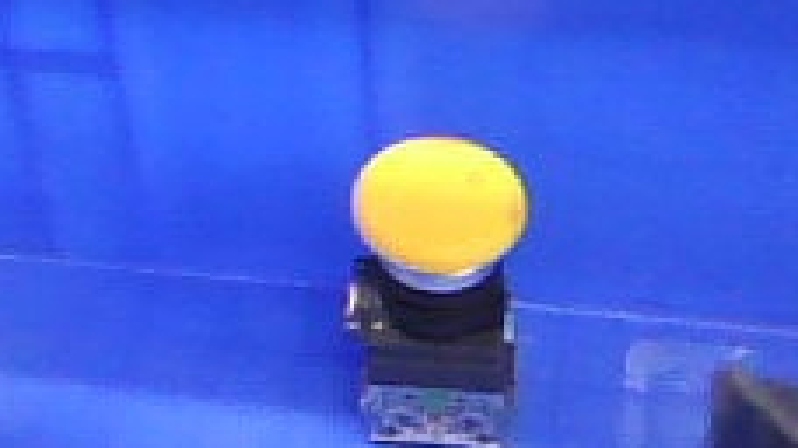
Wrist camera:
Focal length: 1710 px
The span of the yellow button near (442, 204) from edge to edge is 36 mm.
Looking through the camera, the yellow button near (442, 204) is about 364 mm away.
